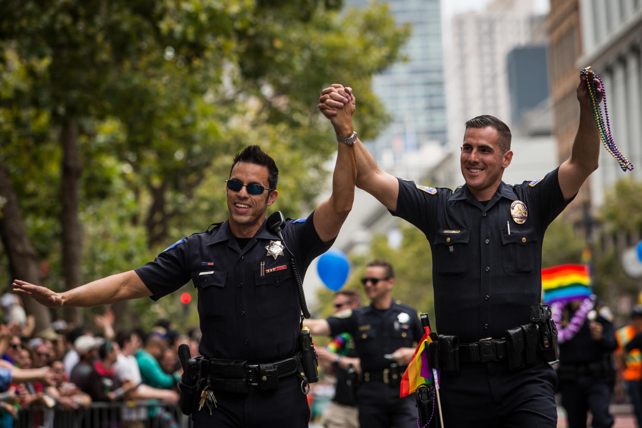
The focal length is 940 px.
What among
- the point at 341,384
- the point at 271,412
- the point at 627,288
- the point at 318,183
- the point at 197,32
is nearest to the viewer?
the point at 271,412

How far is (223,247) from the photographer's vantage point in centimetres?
561

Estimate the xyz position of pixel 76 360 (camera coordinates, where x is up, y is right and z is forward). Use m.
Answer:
(-1.90, -3.18, 12.26)

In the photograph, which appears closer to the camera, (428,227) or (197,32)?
(428,227)

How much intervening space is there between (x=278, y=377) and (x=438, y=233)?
1.25 m

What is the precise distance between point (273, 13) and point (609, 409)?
1111 cm

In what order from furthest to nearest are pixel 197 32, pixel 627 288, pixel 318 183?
pixel 627 288 → pixel 318 183 → pixel 197 32

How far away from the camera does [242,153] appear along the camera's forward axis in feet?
18.5

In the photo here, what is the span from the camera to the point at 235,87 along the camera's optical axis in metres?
24.5

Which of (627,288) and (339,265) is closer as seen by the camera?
(339,265)

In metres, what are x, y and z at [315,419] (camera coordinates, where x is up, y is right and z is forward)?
(-5.55, -0.16, 25.33)

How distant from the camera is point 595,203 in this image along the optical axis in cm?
5341

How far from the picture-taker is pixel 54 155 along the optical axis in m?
18.5

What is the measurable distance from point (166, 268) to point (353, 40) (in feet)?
63.2

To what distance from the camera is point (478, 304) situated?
530cm

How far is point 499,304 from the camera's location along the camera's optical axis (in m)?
5.29

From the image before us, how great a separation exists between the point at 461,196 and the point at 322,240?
34.3 inches

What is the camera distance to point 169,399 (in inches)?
446

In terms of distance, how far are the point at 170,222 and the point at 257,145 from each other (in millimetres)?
23090

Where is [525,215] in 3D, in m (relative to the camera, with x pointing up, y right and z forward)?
(-0.01, 1.18, 5.43)

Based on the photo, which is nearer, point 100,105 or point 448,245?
point 448,245

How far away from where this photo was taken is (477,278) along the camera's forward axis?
5.32 metres

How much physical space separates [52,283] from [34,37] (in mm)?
10348
